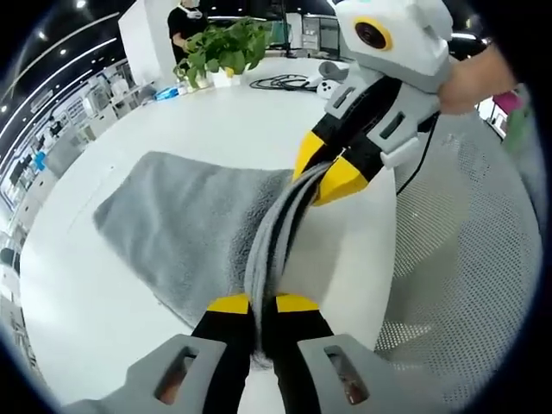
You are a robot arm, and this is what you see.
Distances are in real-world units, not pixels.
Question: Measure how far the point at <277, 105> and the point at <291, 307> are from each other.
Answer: Roughly 45.4 centimeters.

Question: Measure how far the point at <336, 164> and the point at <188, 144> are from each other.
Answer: Roughly 31.3 centimeters.

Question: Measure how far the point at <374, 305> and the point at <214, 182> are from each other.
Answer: Roughly 24.0 centimeters.

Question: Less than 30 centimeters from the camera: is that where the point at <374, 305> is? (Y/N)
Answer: Y

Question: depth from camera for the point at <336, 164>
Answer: About 12.3 centimeters from the camera.

